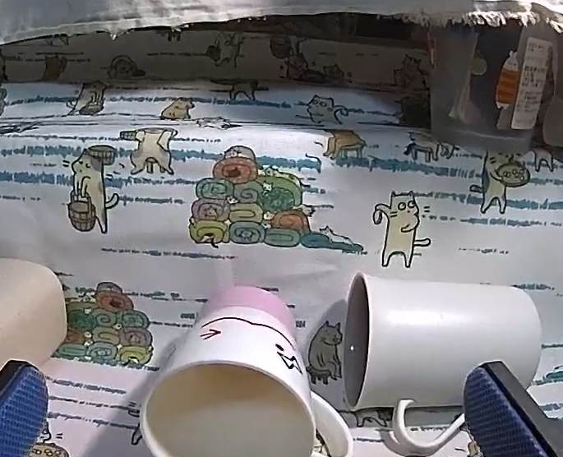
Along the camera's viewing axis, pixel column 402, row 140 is 31 cm out.
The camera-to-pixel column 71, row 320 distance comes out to 33 cm.
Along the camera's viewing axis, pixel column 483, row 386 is 10 cm out.
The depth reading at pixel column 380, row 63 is 44 cm.
